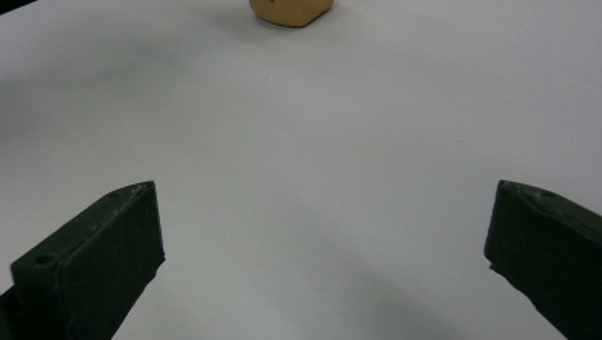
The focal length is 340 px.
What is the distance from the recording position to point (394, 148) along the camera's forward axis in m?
0.196

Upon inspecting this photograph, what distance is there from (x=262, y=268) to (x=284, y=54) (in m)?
0.188

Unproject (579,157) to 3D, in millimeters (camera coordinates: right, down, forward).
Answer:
(143, -6, 175)

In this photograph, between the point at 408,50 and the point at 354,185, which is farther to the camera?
the point at 408,50

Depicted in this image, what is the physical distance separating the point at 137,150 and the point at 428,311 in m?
0.203

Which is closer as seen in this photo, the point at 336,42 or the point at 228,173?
the point at 228,173

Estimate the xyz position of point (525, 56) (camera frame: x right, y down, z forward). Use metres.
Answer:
(0.155, -0.079, 0.234)

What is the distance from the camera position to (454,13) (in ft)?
0.933

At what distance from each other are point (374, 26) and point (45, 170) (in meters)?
0.280

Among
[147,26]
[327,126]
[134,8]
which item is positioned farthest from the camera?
[134,8]

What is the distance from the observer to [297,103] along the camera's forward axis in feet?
0.774

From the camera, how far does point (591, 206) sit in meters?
0.156

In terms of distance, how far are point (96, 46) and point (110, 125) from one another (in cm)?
15.3

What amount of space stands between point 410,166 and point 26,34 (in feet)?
1.566

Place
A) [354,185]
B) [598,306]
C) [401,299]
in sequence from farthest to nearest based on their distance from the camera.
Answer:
[354,185], [401,299], [598,306]

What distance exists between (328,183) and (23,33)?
0.453 meters

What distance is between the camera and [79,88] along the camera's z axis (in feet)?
0.971

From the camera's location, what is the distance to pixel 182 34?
335mm

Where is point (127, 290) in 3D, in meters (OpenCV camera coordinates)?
(-0.039, 0.027, 0.073)

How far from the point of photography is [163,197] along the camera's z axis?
197 millimetres

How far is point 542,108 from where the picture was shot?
0.200 metres

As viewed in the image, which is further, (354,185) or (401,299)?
(354,185)

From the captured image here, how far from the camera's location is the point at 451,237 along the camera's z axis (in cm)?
15.7
